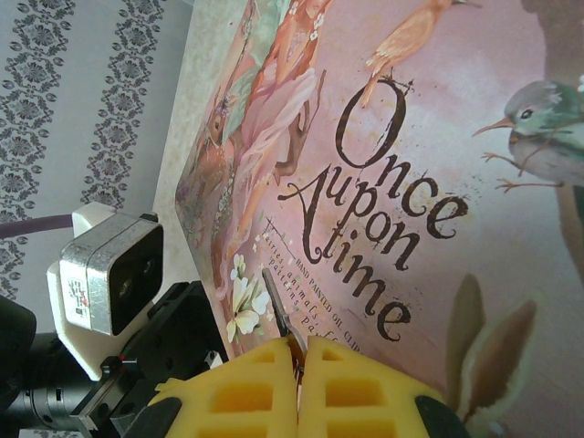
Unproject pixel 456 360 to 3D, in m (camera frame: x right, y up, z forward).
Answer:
(0.034, -0.029, 0.075)

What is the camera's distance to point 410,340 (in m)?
0.08

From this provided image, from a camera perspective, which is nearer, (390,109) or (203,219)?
(390,109)

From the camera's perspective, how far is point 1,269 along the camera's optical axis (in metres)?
0.57

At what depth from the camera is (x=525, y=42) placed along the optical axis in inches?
2.89

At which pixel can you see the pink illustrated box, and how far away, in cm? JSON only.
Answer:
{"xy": [401, 182], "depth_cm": 9.2}

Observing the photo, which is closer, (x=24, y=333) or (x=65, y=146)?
(x=24, y=333)

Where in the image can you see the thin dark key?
(278,302)

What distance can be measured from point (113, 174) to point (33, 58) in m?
0.21

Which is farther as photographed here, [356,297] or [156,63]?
[156,63]

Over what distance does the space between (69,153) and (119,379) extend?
22.13 inches

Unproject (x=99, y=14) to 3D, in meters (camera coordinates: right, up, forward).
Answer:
(-0.328, 0.357, 0.606)

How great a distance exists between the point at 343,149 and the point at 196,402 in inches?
3.20

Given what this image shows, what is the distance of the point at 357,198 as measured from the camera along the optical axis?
105 millimetres

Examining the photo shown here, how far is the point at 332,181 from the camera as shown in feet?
0.38

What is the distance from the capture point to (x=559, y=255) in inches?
2.47

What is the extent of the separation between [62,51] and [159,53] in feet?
0.52

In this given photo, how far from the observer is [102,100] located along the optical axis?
24.61 inches

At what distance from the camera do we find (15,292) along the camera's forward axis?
0.59 metres
